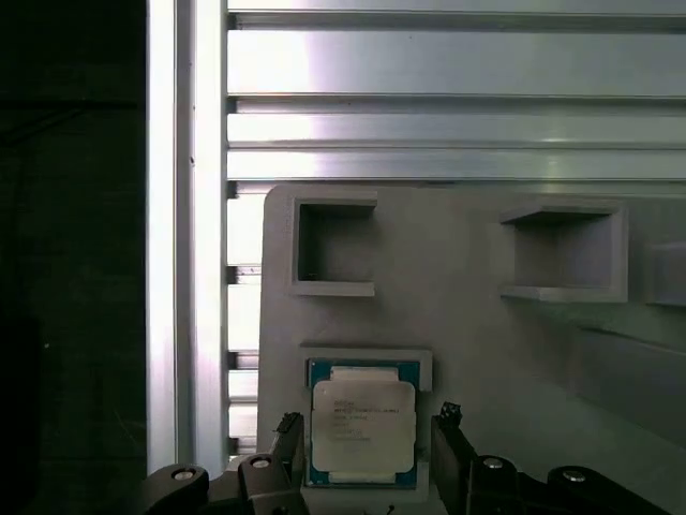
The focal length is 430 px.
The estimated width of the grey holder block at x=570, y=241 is 4.7 centimetres.
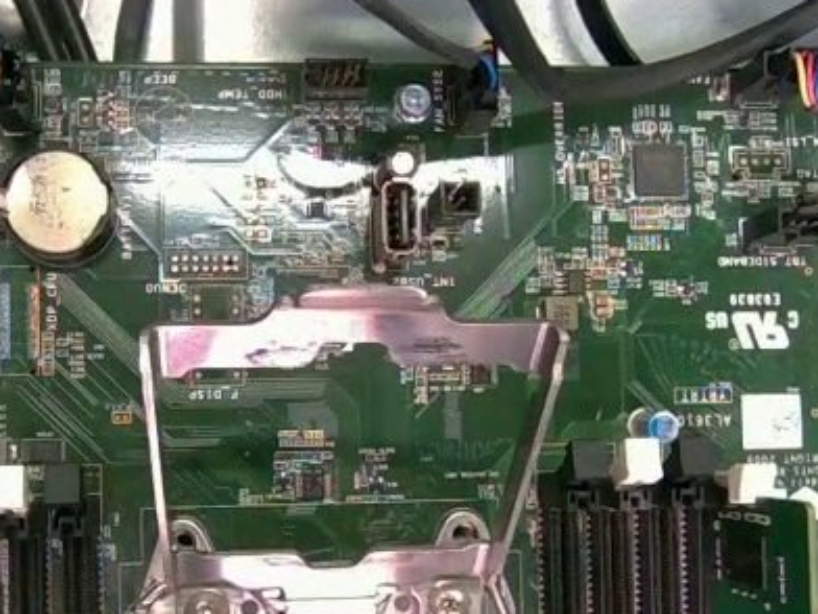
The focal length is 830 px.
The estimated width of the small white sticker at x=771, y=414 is 1.3 centimetres.
